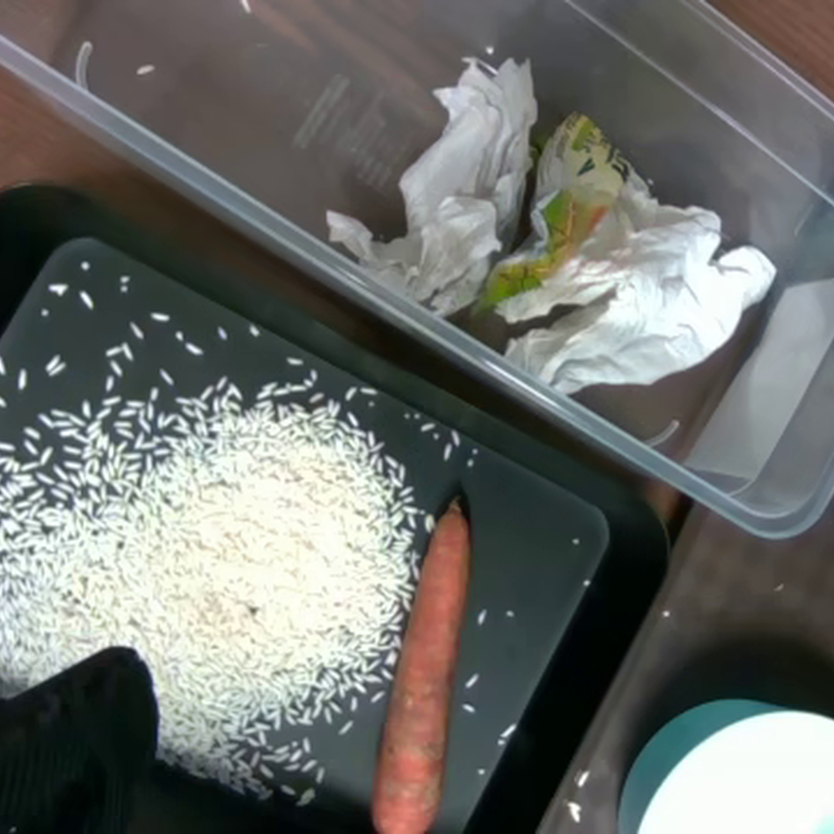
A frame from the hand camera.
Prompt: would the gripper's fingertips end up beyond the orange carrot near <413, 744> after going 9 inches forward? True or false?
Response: true

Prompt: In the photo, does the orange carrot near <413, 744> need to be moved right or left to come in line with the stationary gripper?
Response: right

